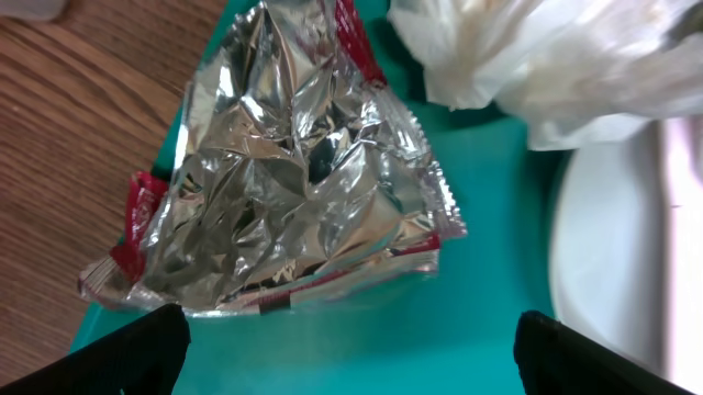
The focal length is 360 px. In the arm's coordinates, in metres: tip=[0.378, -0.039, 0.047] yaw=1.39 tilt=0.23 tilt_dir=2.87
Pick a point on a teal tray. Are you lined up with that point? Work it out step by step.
Teal tray: pixel (413, 338)
Spot straight below the gripper: (347, 253)
Offset right in the image ~ 0.029 m
Offset up in the image ~ -0.040 m
Image right, in the arm's axes = (cos(yaw), sin(yaw)) = (cos(1.39), sin(1.39)) = (0.180, 0.984)
Image up, in the arm's axes = (-sin(yaw), cos(yaw)) = (-0.984, 0.180)
Move = offset right * image right + offset up * image up = 0.029 * (0.180, 0.984) + (-0.040) * (-0.984, 0.180) = (0.045, 0.021) m
Goal = tip + move = (0.378, -0.039) + (0.045, 0.021) = (0.423, -0.018) m
Length of the move = sqrt(0.045**2 + 0.021**2) = 0.050 m
Lined up (within 0.02 m)? 0.050 >= 0.02, so no
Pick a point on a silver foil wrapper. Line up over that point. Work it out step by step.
Silver foil wrapper: pixel (233, 251)
Spot straight below the gripper: (347, 253)
Offset right in the image ~ -0.037 m
Offset up in the image ~ 0.012 m
Image right, in the arm's axes = (cos(yaw), sin(yaw)) = (cos(1.39), sin(1.39)) = (0.180, 0.984)
Image up, in the arm's axes = (-sin(yaw), cos(yaw)) = (-0.984, 0.180)
Move = offset right * image right + offset up * image up = -0.037 * (0.180, 0.984) + 0.012 * (-0.984, 0.180) = (-0.018, -0.034) m
Goal = tip + move = (0.378, -0.039) + (-0.018, -0.034) = (0.360, -0.073) m
Length of the move = sqrt((-0.018)**2 + (-0.034)**2) = 0.038 m
Lined up before the move (within 0.02 m)? 0.038 >= 0.02, so no
